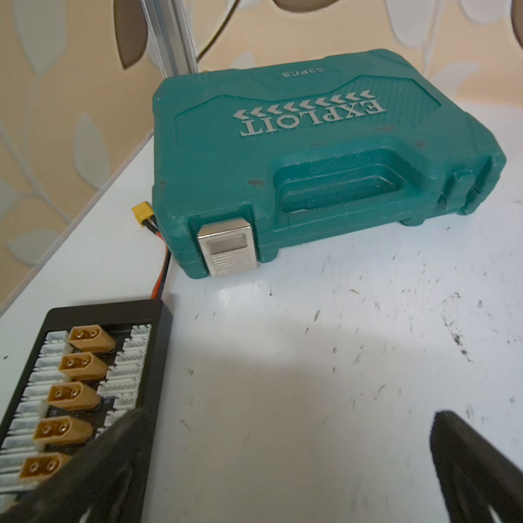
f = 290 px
1. What's the forward offset of the black connector board at (134, 324) from the fingertips along the tool axis?
approx. 7.3 centimetres
2. Does the black connector board at (134, 324) appear on the right-hand side relative to the gripper?
nope
